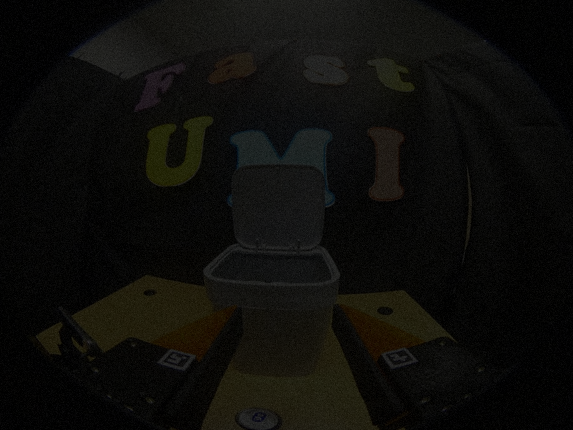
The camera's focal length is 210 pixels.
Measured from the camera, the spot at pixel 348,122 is 0.605 m away.
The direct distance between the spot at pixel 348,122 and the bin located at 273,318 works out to 0.685 m.
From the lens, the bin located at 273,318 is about 0.231 m away.
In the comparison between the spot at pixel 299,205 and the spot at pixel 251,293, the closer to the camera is the spot at pixel 251,293.
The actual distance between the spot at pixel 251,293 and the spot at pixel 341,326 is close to 0.140 m.
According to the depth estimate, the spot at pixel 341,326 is 0.115 m from the camera.
